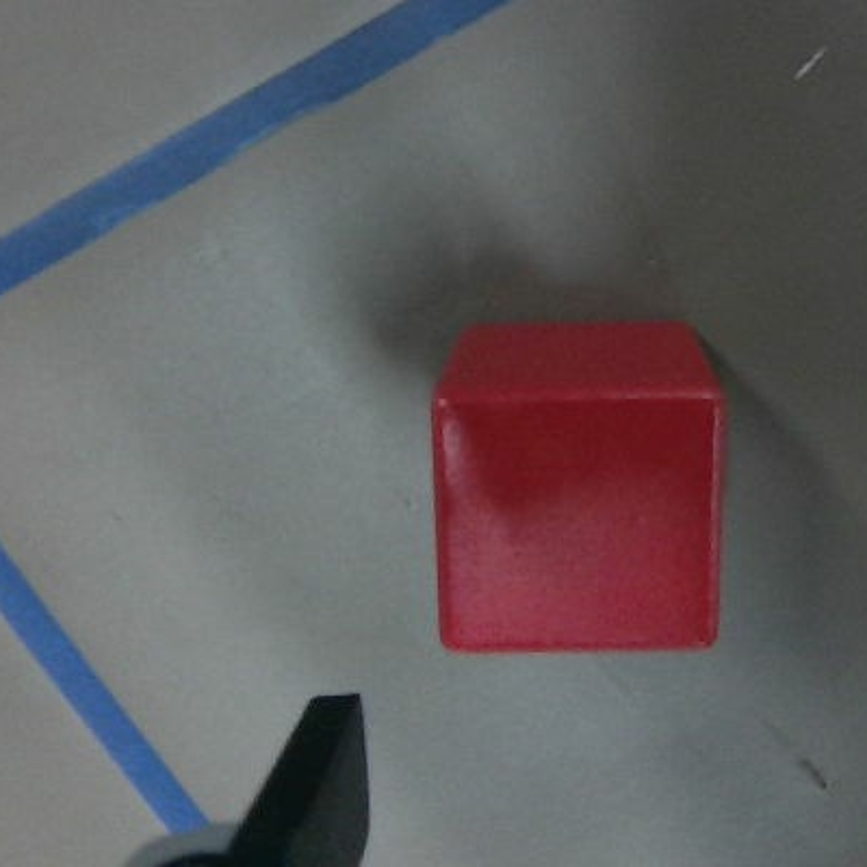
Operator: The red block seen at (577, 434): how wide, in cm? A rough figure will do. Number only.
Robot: 5
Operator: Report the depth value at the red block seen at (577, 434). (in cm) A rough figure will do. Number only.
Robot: 16
